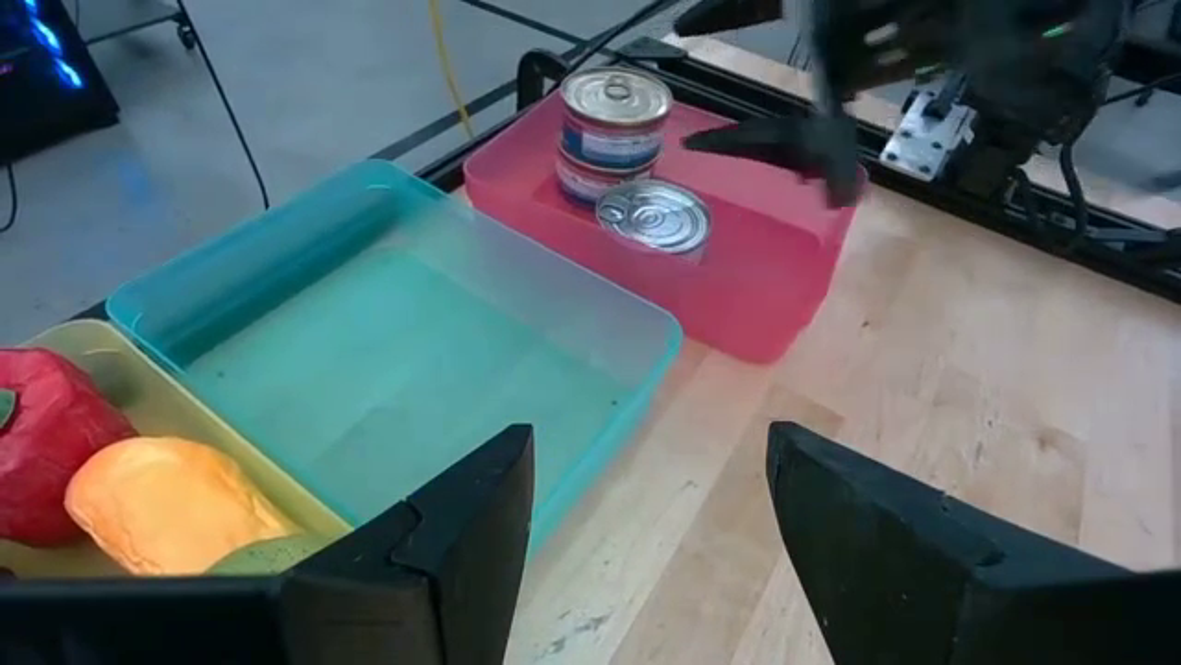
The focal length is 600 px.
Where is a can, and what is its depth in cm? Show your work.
Pixel: (617, 100)
Edges: (565, 119), (667, 119)
Apparent span = 667 - 565 = 102 px
Real span: about 7.6 cm
Distance from the camera = focal length * real span / apparent span = 600 * 7.6 / 102 = 44.7 cm
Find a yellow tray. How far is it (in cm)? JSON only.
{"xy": [167, 412], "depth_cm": 28.5}
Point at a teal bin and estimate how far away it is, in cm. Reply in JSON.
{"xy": [375, 326], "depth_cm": 39.2}
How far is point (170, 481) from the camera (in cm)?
24.6
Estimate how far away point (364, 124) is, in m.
2.060
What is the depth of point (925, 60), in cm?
31.1
